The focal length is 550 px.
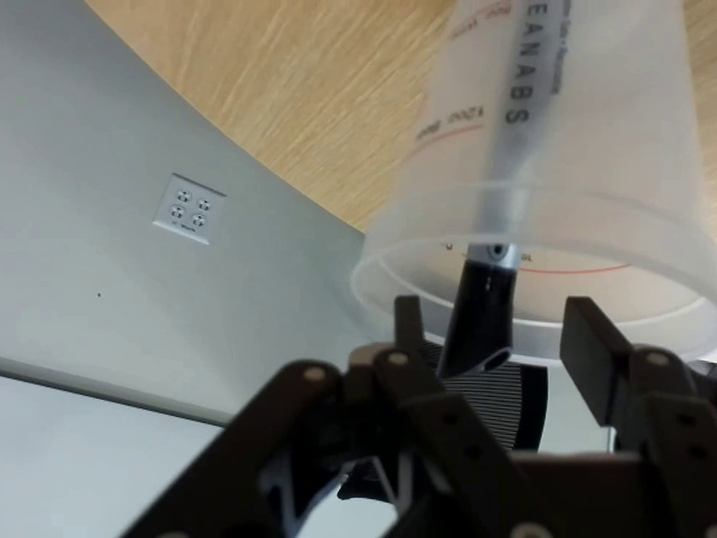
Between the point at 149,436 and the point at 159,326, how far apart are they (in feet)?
0.692

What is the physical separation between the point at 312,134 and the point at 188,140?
1022 millimetres

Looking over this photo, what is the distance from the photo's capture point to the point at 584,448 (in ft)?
5.860

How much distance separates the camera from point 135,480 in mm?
1047

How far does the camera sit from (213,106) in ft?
0.915

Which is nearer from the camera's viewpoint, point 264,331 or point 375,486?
point 375,486

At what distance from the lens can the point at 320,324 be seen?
1296mm

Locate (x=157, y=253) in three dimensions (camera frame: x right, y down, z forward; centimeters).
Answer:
(-41.0, -3.1, 114.8)

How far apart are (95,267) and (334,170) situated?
0.917 meters

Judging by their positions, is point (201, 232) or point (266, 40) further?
point (201, 232)

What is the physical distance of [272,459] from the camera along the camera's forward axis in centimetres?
9.4

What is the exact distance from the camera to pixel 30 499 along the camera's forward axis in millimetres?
966

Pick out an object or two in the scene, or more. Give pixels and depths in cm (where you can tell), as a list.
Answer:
- marker (482, 310): 16.3 cm
- cup (644, 150)

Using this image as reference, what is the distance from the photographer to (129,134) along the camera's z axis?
1164 millimetres

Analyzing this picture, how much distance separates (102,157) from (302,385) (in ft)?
3.798

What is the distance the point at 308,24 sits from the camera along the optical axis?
0.705 feet

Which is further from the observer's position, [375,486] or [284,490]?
[375,486]

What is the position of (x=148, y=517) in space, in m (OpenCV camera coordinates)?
(-0.031, 0.037, 0.083)
